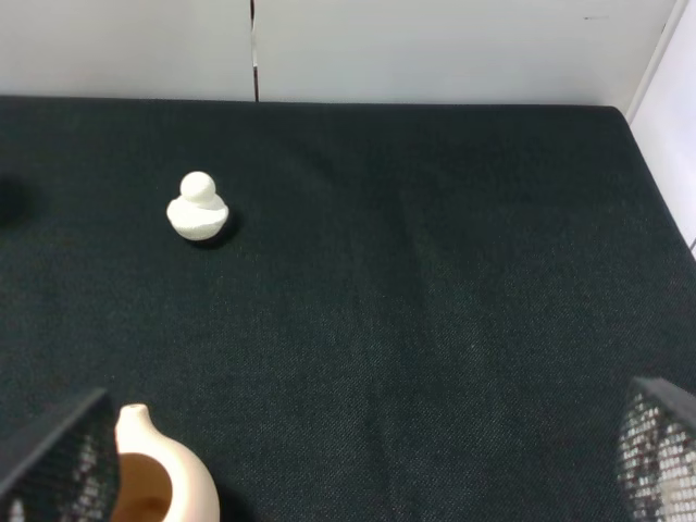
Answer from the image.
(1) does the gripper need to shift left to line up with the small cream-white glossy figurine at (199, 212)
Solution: yes
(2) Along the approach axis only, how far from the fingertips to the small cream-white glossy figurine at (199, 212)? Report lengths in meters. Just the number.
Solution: 0.389
